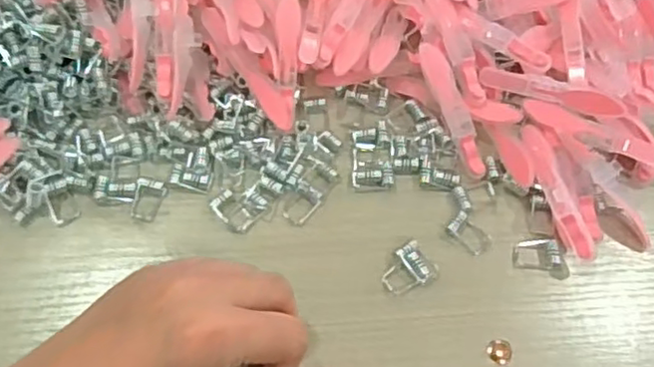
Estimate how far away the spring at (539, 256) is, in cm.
33.9
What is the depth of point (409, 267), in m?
0.330
